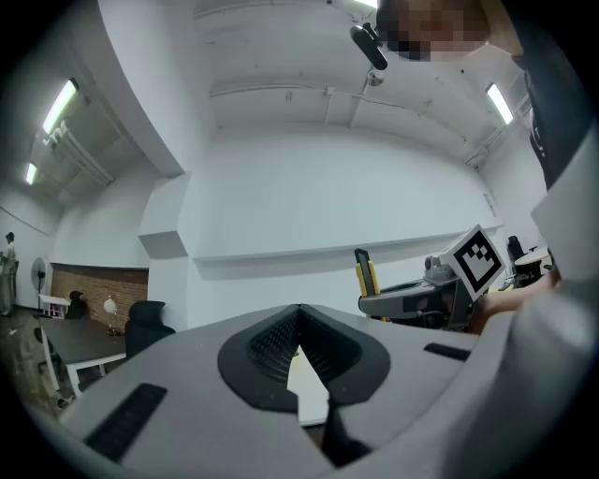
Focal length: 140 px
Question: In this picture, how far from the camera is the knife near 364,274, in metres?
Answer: 0.188

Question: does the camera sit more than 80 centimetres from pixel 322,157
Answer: yes

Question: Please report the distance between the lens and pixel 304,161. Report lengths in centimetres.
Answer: 117.7

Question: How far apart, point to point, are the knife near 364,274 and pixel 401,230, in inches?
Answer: 42.6

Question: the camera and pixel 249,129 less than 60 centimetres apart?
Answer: no

